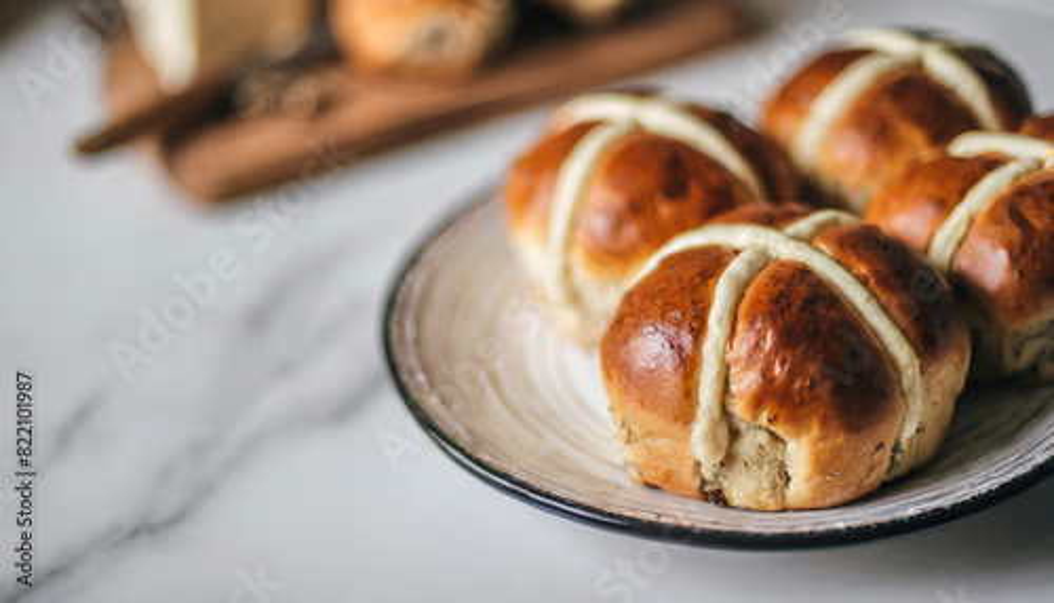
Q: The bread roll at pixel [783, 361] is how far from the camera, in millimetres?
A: Roughly 383 millimetres
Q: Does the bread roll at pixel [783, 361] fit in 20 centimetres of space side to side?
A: Yes
